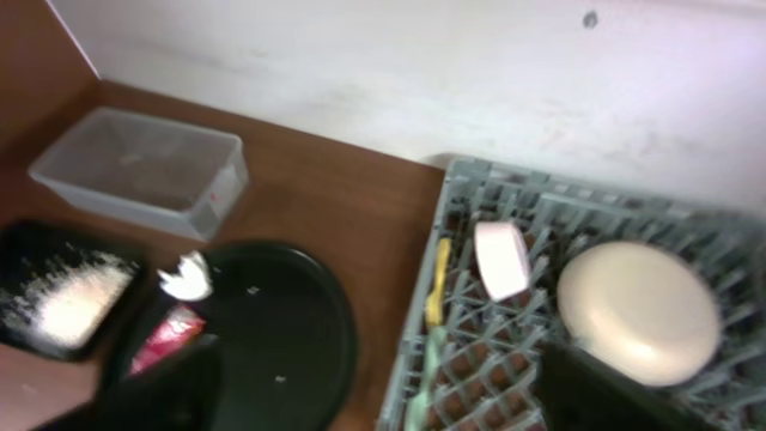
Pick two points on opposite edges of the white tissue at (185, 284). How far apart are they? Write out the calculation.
Actual size ≈ 6.1 cm
Opposite edges: (180, 262), (189, 300)
Apparent size = √((189 - 180)² + (300 - 262)²) = 39 px
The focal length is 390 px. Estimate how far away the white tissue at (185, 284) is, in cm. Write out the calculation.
Depth = focal length · actual size / apparent size = 390 · 6.1 / 39 = 61.0 cm
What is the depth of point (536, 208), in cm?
68.8
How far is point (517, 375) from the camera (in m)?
0.541
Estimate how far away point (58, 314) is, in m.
0.600
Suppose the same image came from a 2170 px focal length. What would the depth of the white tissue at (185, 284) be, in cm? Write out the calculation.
Depth = focal length · actual size / apparent size = 2170 · 6.1 / 39 = 339.4 cm
